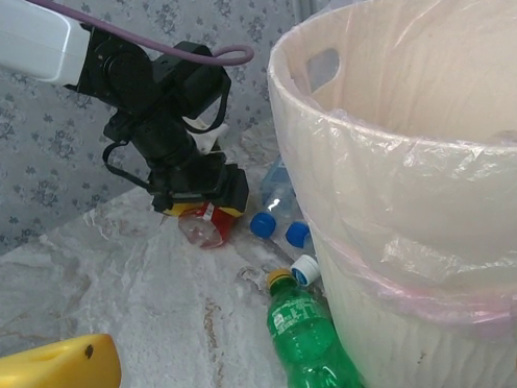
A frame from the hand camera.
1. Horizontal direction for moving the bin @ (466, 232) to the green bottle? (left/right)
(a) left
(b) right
a
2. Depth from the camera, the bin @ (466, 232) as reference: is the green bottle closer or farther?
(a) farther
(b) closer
a
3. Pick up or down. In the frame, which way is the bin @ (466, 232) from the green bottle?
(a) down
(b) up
b
